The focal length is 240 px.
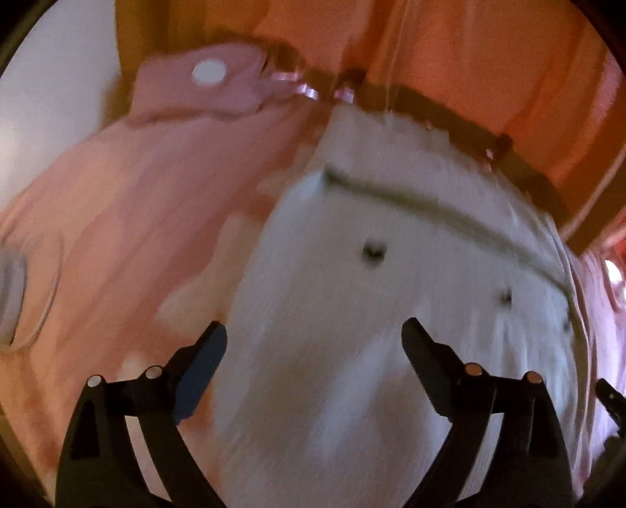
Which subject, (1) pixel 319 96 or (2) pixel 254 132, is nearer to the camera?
(2) pixel 254 132

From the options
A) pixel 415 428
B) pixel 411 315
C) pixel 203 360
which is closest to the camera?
pixel 203 360

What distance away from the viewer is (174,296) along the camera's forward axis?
0.524 feet

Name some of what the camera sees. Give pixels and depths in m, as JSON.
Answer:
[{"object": "pink cloth", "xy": [117, 235], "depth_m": 0.177}, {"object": "small white knitted garment", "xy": [391, 313], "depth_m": 0.183}]

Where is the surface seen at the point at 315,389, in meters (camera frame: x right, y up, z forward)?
(0.003, -0.087, 0.143)

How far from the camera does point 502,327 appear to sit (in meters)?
0.19

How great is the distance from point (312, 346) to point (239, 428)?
0.249 feet

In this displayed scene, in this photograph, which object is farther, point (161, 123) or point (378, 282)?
point (161, 123)

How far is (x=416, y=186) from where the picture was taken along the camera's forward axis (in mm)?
277

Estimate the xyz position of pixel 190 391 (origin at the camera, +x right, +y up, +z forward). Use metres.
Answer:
(-0.043, -0.048, 0.068)

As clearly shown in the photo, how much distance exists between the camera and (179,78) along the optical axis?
248 mm

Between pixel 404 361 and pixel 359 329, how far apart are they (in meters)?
0.04

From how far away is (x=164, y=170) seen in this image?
22.7cm

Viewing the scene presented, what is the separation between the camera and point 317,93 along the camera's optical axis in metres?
0.38

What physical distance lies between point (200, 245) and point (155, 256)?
0.04 metres

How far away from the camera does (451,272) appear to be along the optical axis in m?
0.21

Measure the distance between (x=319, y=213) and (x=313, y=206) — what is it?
0.41 inches

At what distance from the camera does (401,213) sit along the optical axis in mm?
246
